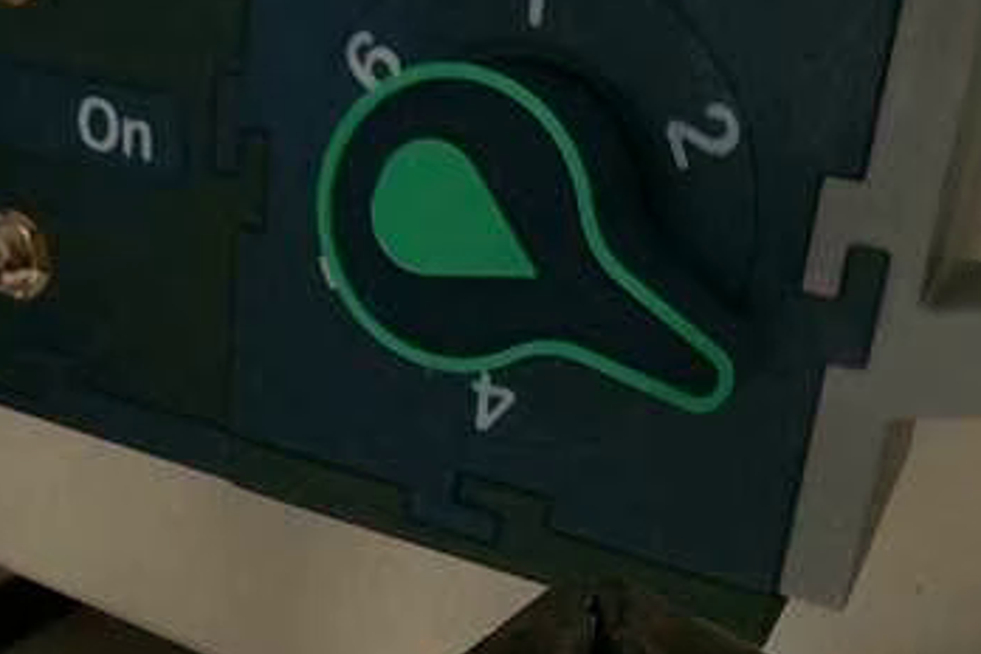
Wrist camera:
required jaw opening for the knob = 2.0 inches.
